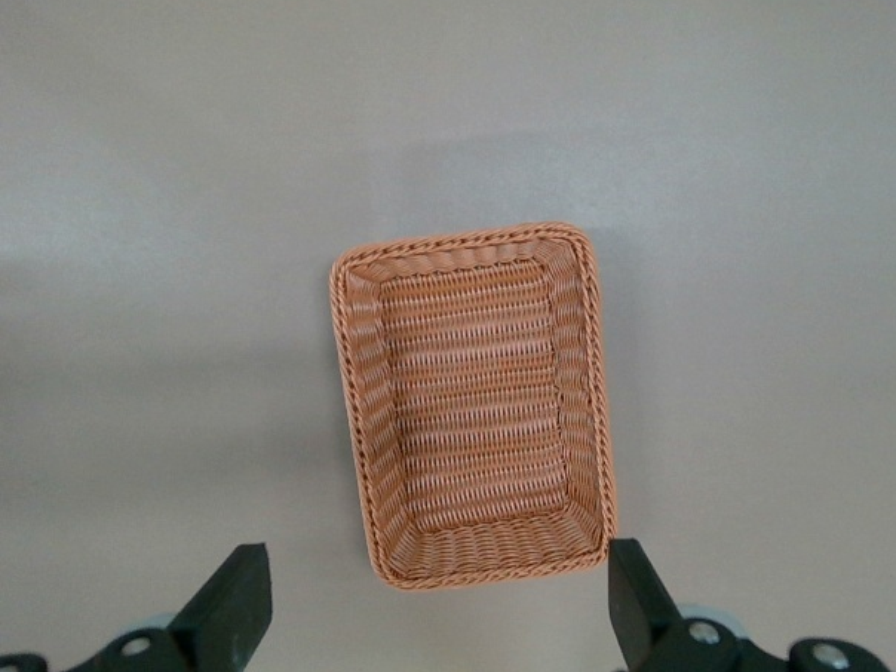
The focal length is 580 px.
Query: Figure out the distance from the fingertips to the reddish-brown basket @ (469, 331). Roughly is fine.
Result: About 0.43m.
